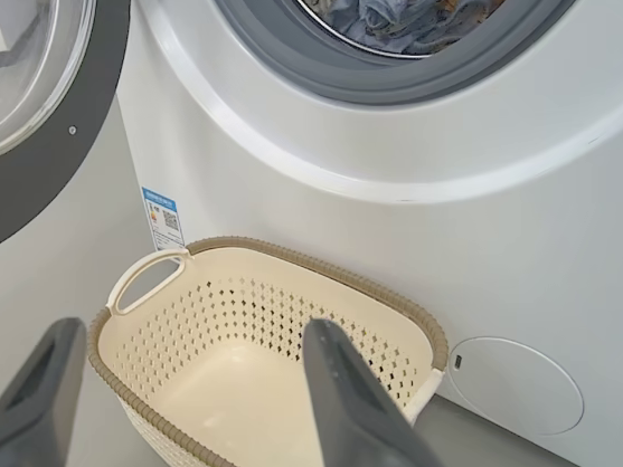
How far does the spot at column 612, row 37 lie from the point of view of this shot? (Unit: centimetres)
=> It's about 32.3 centimetres away.
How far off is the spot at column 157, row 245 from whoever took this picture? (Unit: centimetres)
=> Approximately 68.3 centimetres.
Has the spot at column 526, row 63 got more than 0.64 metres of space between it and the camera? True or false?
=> false
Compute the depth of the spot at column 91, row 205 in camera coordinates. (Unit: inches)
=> It's 32.5 inches away.
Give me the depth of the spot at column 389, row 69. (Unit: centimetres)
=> Maybe 40.1 centimetres.
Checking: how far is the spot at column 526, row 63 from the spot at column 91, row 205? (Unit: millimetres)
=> Roughly 666 millimetres.
